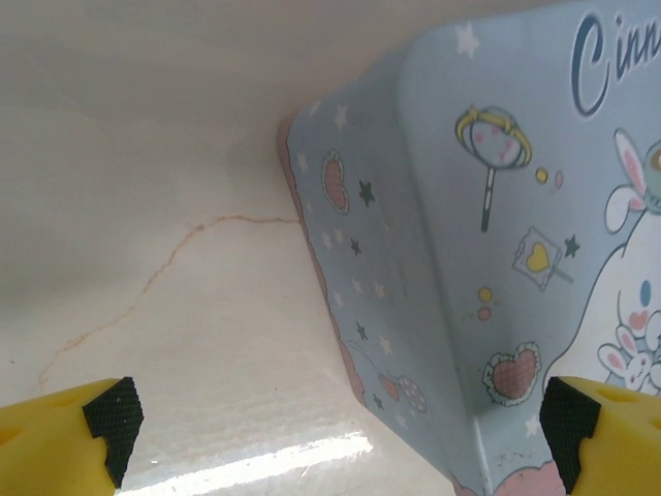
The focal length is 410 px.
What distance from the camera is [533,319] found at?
94mm

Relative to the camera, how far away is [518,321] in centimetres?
9.2

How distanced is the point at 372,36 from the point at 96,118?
0.331ft

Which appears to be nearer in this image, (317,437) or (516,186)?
(516,186)

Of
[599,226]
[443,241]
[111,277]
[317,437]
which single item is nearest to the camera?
[443,241]

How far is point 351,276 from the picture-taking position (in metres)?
0.119

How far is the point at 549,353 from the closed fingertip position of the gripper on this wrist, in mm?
53

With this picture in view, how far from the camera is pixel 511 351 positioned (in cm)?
9.3

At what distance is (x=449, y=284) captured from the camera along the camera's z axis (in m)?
0.082

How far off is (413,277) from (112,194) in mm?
92

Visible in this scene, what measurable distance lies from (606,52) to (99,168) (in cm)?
13.7

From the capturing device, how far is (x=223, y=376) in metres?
0.141

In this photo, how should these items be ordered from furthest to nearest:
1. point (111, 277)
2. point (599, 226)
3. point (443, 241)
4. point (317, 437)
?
point (317, 437) → point (111, 277) → point (599, 226) → point (443, 241)

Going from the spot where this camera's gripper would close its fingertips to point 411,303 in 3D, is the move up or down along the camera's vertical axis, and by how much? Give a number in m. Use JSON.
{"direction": "up", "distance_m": 0.022}

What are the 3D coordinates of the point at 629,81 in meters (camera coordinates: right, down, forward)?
(0.075, -0.042, 0.101)

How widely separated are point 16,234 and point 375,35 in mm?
136

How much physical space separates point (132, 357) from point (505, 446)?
0.359ft

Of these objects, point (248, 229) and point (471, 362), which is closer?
point (471, 362)

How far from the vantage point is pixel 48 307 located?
4.56 inches

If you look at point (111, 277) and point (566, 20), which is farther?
point (111, 277)

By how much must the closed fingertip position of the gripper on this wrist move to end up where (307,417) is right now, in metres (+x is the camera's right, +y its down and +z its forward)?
(-0.011, 0.031, 0.063)

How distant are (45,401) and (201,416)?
6.7cm

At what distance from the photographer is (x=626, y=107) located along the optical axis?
0.101 m

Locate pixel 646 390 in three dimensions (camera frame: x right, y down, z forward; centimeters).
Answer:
(9.7, 4.4, 12.4)

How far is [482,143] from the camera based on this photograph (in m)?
0.081

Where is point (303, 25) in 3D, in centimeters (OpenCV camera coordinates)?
(-1.0, -7.8, 14.1)

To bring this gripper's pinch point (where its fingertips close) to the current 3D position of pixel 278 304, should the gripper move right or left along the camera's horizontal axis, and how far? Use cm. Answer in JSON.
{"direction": "left", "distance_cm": 2.1}
